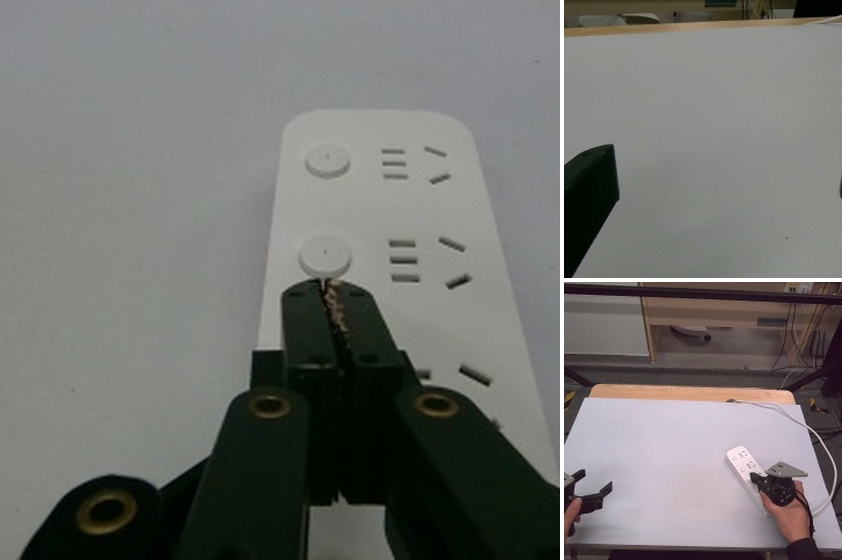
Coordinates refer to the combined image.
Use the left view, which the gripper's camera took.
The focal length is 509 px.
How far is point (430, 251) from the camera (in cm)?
14.3
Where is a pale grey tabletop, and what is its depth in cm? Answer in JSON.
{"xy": [14, 234], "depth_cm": 19.5}
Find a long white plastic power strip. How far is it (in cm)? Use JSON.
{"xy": [435, 208], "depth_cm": 15.3}
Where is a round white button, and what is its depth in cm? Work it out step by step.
Pixel: (325, 255)
Edges: (299, 257), (351, 257)
Size in the image = 351 - 299 = 52 px
Real size ≈ 1.4 cm
Depth = focal length * real size / size in the image = 509 * 1.4 / 52 = 13.7 cm
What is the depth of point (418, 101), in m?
0.239
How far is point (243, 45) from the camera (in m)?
0.276
